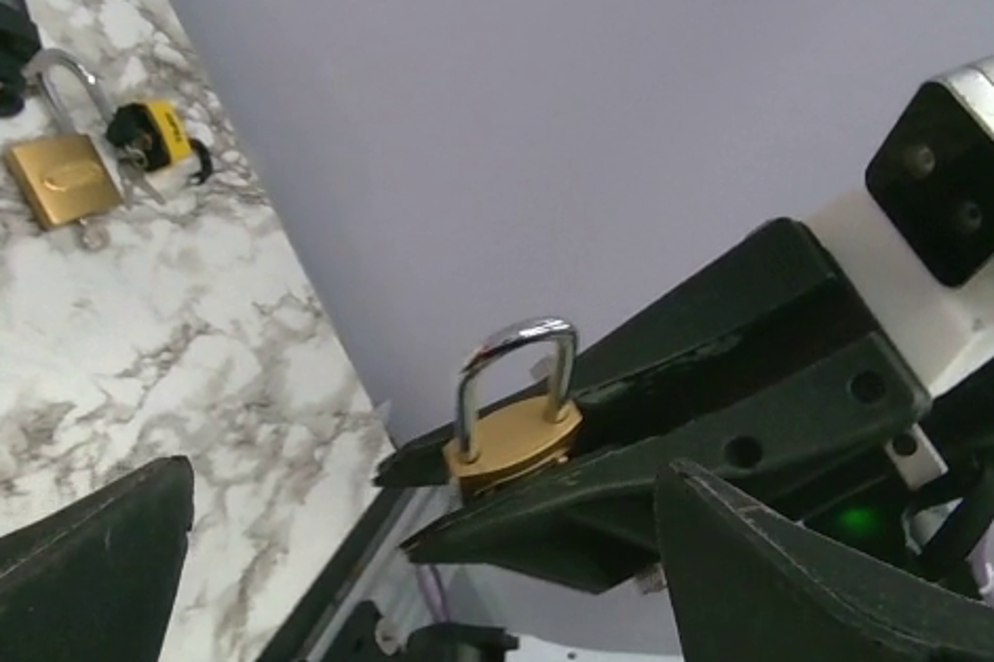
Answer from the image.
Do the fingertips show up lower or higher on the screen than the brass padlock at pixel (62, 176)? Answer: The fingertips are lower in the photo.
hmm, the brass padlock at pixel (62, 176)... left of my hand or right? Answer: Confirmed: left.
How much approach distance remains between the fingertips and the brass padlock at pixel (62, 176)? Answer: The brass padlock at pixel (62, 176) is 335 mm ahead.
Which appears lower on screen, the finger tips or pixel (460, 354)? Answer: The finger tips are lower in the 2D image.
